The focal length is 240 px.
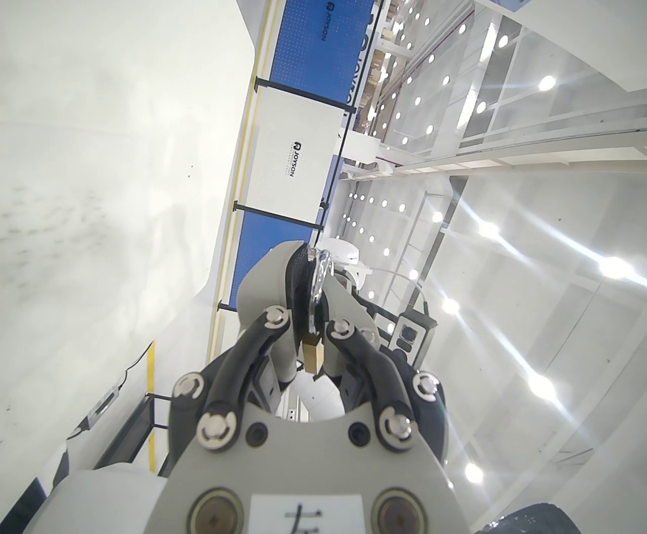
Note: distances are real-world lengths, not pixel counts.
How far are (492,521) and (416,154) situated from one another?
452.24 inches

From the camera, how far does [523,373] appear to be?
18.841ft

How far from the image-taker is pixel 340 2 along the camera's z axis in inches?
94.10

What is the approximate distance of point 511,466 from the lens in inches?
224.67

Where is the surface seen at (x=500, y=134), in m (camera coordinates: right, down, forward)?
(5.050, -3.646, 6.282)

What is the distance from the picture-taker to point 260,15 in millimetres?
2186

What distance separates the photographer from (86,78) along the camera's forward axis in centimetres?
17.1

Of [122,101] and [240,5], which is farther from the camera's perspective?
[240,5]

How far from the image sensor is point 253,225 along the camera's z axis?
337.8 cm

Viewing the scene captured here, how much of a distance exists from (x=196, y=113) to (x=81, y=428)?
66.13 inches

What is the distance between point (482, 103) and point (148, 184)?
9472 mm

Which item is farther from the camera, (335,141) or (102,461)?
(335,141)

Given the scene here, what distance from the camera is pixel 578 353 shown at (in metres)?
5.063

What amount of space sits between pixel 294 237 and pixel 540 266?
252.67 inches

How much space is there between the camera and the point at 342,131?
289.1 centimetres

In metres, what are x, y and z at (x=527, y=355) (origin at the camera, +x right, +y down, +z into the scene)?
(5.401, 2.218, 5.851)

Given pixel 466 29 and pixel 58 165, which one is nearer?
pixel 58 165
